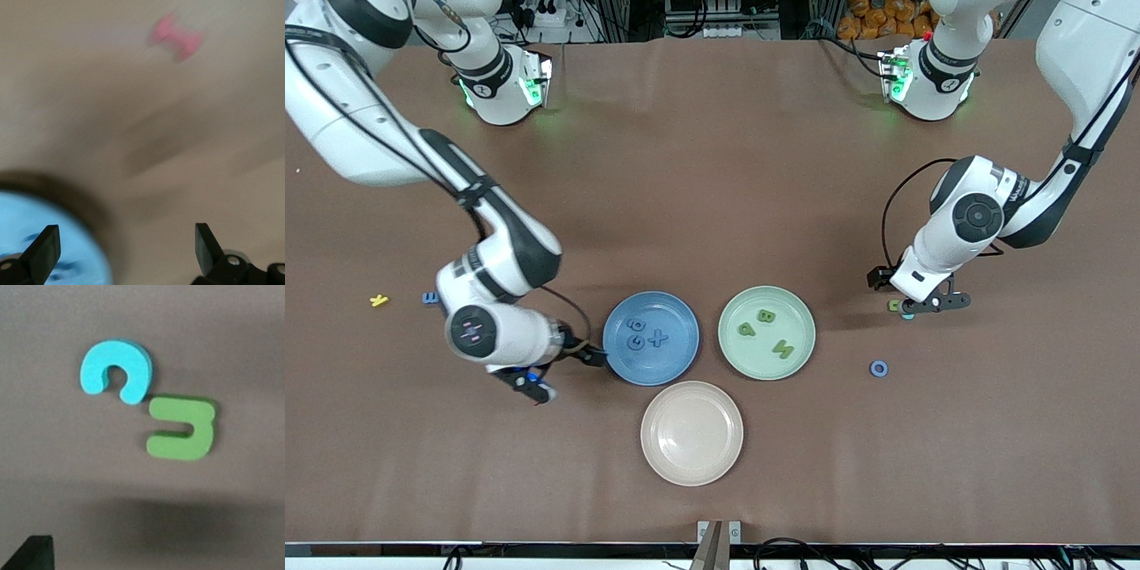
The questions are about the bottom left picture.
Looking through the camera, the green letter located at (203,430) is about 7.0 inches away.
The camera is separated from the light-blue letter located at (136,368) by 6.8 inches.
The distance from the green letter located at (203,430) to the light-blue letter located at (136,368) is 1.3 inches.
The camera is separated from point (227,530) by 7.7 inches.
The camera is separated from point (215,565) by 7.9 inches.
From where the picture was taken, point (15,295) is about 7.1 inches away.
